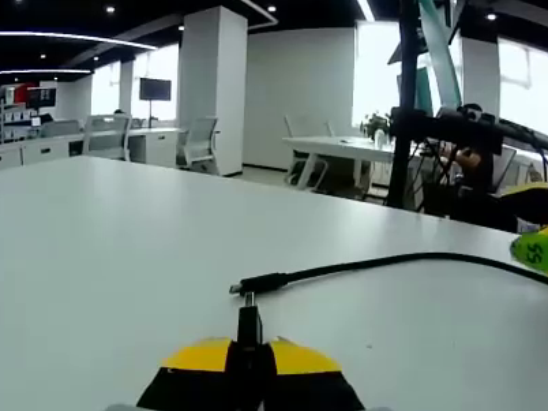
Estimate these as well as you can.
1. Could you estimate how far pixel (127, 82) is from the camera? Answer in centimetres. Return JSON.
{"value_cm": 484.4}
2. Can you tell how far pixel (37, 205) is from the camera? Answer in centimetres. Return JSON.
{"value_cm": 27.6}
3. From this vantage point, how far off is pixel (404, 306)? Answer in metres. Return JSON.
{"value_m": 0.158}
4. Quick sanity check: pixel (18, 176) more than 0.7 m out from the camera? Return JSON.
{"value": false}
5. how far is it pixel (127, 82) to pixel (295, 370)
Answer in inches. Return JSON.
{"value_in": 241.1}
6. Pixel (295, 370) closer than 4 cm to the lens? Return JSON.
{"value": false}
